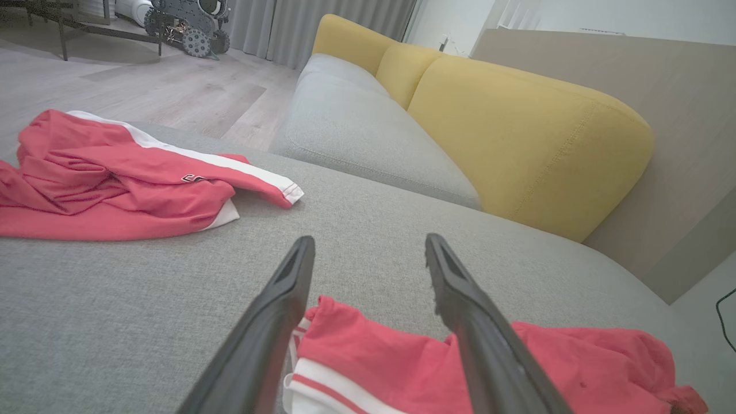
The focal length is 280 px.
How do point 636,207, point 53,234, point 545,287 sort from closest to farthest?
point 53,234 → point 545,287 → point 636,207

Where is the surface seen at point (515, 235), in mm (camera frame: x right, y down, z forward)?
(265, 28, 502)

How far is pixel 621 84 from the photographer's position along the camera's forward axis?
82.8cm

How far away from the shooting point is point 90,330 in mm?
161

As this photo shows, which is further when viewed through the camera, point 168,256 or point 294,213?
point 294,213

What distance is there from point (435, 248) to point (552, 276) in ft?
1.33

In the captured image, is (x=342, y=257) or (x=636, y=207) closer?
(x=342, y=257)

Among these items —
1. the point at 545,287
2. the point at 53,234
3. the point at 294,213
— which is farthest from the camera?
the point at 545,287

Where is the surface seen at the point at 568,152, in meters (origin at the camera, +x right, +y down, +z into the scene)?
(0.471, -0.160, 0.649)

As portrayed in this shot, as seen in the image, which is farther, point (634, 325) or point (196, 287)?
point (634, 325)

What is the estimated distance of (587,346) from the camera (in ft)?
0.85

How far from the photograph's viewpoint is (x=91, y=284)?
18.1 centimetres

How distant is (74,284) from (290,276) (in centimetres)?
19.7

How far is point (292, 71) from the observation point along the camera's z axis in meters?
3.13

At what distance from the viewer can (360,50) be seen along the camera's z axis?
2515mm

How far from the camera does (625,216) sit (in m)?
0.74

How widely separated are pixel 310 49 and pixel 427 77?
92.08 inches

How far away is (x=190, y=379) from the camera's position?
0.16 meters

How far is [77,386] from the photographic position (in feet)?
0.46

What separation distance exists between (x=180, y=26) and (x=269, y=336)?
3055 mm

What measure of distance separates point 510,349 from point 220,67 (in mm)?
2775

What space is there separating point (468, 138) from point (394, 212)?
2.328ft

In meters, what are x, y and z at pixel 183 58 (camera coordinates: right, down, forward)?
(-1.387, -1.215, 2.046)
